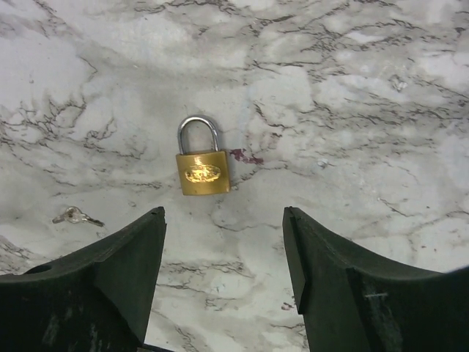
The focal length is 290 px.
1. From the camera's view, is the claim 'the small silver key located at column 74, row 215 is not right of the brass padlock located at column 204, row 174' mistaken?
no
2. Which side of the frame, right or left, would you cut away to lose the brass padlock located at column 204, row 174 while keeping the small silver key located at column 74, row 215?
right
